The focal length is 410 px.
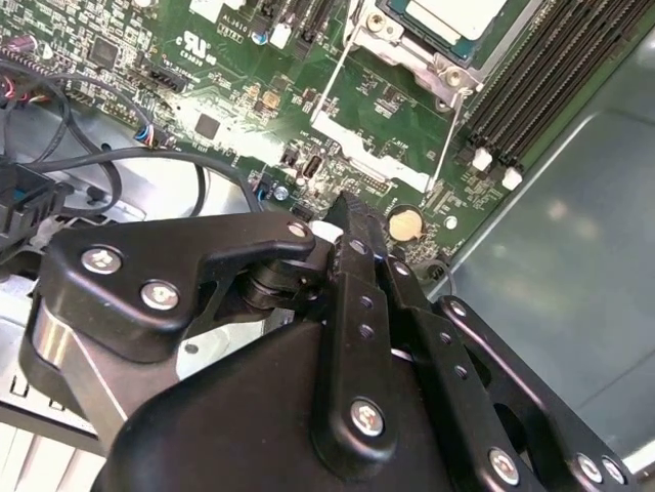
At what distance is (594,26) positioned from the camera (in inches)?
7.37

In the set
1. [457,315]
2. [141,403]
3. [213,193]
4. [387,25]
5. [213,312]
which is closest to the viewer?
[141,403]

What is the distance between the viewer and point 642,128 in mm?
171

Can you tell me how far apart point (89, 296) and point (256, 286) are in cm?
4.9

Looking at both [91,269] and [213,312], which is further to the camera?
[213,312]

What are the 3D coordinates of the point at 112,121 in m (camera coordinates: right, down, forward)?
(-0.120, -0.069, 0.226)

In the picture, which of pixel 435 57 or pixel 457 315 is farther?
pixel 435 57

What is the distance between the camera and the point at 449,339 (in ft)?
0.31

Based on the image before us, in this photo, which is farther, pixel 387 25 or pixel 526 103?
pixel 526 103

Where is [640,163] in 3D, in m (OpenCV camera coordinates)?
(0.129, -0.033, 0.164)

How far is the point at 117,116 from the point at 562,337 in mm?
235

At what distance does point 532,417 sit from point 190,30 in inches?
8.15

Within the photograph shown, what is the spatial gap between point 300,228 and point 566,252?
12.7 cm

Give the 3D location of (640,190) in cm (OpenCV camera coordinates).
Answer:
(12.4, -2.1, 15.9)

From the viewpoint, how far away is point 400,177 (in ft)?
0.74

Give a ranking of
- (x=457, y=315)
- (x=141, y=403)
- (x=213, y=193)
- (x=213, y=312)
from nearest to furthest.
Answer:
(x=141, y=403) < (x=213, y=312) < (x=457, y=315) < (x=213, y=193)

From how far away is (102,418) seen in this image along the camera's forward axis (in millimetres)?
63

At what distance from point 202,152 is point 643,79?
0.22 meters

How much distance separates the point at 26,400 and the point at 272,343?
0.20m

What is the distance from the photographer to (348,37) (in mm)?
193

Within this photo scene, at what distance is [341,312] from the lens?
8.4 cm

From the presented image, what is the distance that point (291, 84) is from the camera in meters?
0.20

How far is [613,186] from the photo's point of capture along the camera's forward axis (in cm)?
17.1
